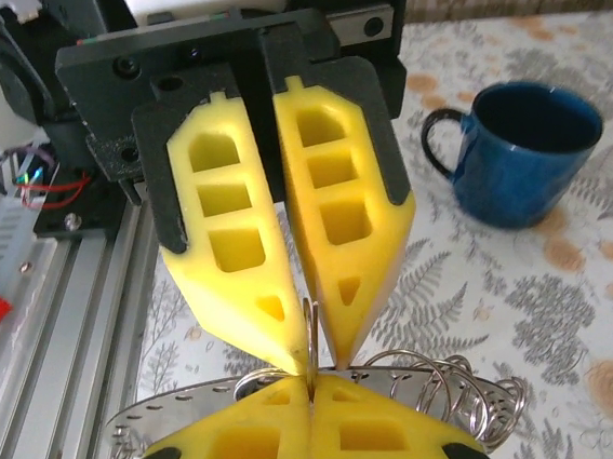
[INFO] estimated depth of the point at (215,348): 0.29 m
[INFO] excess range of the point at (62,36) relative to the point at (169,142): 0.20 m
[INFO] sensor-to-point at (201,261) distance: 0.09 m
